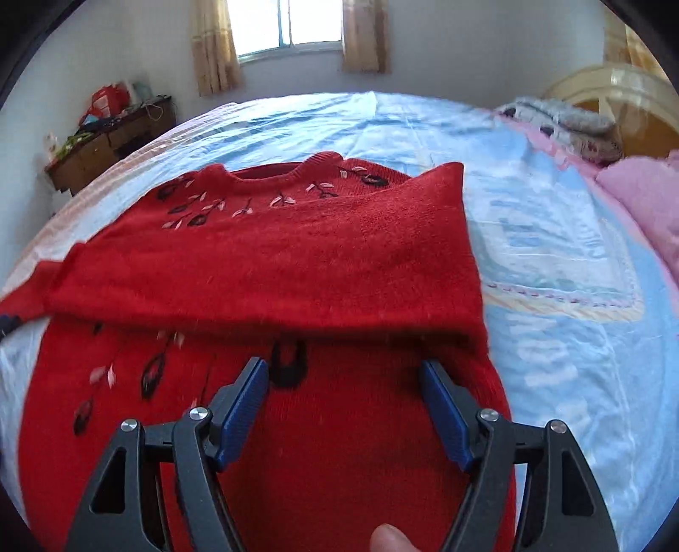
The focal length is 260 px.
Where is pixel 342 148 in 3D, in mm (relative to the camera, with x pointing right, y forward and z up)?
(1, 314, 194)

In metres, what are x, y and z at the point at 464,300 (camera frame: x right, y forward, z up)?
(0.060, 0.117, -0.004)

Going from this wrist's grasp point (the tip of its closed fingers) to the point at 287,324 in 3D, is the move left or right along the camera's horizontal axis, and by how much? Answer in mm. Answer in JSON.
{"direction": "left", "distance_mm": 26}

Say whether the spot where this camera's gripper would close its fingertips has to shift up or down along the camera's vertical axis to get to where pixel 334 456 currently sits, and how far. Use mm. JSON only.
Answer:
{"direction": "down", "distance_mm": 28}

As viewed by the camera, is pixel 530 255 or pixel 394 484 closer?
pixel 394 484

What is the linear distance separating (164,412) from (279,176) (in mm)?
231

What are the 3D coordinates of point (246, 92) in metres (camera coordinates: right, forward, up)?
(-0.748, 1.510, 1.583)

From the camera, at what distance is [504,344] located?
0.128 m

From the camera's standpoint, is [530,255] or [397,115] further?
[397,115]

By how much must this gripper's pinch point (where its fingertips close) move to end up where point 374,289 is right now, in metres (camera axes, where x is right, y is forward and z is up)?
(0.015, 0.003, 0.038)

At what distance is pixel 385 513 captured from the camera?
0.072m

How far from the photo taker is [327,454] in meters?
0.090

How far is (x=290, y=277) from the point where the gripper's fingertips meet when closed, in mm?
56

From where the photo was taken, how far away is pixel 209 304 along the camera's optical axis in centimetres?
13.5

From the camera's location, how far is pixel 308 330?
11.9cm

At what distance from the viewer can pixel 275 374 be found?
0.113 meters

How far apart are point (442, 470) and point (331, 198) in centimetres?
19.9

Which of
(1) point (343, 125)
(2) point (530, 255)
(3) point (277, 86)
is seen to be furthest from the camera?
(3) point (277, 86)

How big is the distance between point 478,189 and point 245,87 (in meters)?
2.147

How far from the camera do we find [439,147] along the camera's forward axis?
33.3 cm

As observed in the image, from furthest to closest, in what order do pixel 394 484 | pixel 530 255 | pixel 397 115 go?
pixel 397 115
pixel 530 255
pixel 394 484

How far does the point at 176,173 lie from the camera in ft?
1.041

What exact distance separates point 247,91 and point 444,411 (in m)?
2.301

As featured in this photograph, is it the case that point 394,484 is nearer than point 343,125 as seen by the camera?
Yes

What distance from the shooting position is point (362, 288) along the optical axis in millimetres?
134

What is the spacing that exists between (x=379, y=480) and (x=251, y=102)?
130.6cm

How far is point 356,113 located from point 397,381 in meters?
0.621
